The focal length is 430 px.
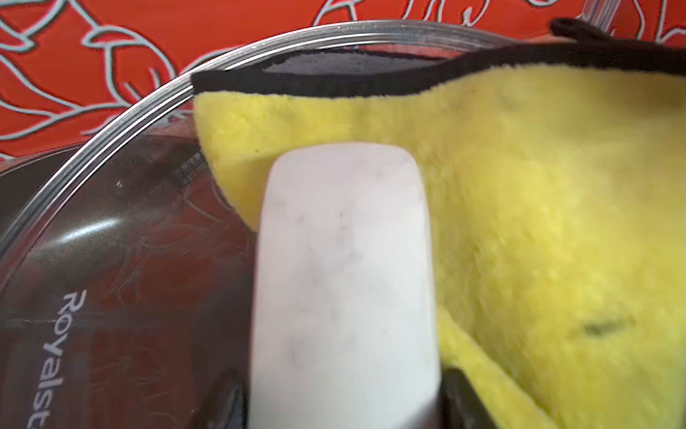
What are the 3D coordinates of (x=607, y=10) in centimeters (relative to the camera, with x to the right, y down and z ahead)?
(43.2, -31.2, 67.0)

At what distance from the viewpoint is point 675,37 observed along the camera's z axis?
60.5 cm

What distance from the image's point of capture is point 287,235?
0.093 m

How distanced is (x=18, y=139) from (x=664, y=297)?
575 mm

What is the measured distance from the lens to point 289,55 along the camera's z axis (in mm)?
168

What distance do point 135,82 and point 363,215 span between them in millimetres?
473

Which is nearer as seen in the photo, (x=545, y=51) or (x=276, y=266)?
(x=276, y=266)

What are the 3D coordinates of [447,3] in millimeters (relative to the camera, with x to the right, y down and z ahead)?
(146, -276, 569)

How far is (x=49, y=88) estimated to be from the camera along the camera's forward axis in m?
0.445

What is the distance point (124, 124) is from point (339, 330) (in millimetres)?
127

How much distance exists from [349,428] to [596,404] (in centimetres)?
6.3

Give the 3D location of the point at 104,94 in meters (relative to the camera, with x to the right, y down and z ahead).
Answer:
(-0.268, -0.128, 0.472)

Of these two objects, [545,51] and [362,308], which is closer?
[362,308]

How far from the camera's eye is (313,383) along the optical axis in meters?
0.083

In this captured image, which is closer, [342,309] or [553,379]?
[342,309]

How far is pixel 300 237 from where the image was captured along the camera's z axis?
93 mm

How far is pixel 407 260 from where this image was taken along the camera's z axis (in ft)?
0.300

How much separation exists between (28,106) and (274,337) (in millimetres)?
503

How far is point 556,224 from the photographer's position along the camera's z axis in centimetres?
11.6

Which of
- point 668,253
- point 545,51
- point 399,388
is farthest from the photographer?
point 545,51

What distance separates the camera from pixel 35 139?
47.7 cm

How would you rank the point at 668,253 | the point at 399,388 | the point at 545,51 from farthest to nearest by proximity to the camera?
1. the point at 545,51
2. the point at 668,253
3. the point at 399,388
